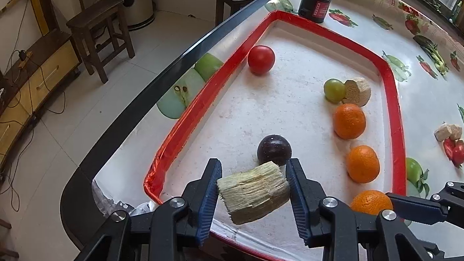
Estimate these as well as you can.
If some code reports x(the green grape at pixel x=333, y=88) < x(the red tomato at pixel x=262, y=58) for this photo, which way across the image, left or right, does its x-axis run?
left

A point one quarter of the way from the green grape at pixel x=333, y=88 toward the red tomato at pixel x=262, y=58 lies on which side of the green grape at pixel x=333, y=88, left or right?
left

